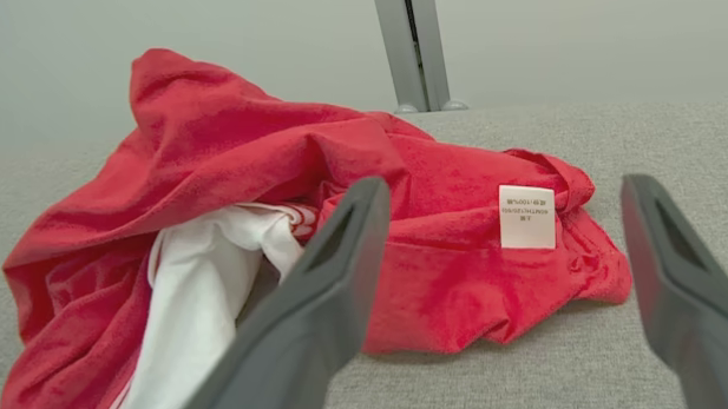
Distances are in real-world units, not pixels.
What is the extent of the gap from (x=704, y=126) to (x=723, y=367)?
0.375 m

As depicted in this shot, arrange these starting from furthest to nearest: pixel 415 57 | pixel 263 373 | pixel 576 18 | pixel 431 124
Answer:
pixel 415 57 → pixel 576 18 → pixel 431 124 → pixel 263 373

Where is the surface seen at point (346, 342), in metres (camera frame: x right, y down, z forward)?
(-0.002, 0.020, 0.088)

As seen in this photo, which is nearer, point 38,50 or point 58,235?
point 58,235

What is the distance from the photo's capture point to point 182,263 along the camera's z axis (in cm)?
27.5

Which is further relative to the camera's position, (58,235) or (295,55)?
(295,55)

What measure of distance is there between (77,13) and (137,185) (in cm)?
74.1

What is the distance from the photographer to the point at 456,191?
304mm

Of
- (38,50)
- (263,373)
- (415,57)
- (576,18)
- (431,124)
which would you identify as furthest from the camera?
(38,50)

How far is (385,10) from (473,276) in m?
0.573

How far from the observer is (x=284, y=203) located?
27.6cm

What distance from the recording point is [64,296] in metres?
0.294

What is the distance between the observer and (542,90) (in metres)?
0.763

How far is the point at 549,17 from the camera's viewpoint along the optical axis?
2.312ft

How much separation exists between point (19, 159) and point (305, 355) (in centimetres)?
59.9

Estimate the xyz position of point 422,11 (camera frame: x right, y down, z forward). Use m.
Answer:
(0.075, -0.254, 0.748)

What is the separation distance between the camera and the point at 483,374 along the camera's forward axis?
0.254 m

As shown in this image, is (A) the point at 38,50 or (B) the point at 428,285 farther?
(A) the point at 38,50

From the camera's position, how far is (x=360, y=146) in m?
0.272

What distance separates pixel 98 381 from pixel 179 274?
55 millimetres

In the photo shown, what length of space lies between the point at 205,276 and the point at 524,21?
0.580 meters

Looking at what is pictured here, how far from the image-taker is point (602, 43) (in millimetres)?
706

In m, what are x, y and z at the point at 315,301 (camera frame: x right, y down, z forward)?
(-0.006, 0.013, 0.084)
